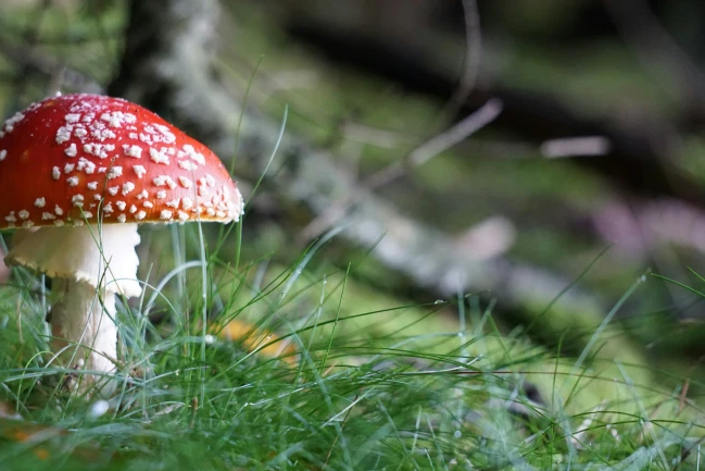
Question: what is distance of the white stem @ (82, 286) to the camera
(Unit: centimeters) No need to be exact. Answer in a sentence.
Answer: The white stem @ (82, 286) lies at roughly 35 cm from the camera.

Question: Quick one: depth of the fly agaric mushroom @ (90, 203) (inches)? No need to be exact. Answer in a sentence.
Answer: From the lens, the fly agaric mushroom @ (90, 203) is about 12 in away.

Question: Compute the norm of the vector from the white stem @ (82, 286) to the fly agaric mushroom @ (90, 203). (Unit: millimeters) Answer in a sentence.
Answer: Taking depth into account, the white stem @ (82, 286) and the fly agaric mushroom @ (90, 203) are 62 mm apart.

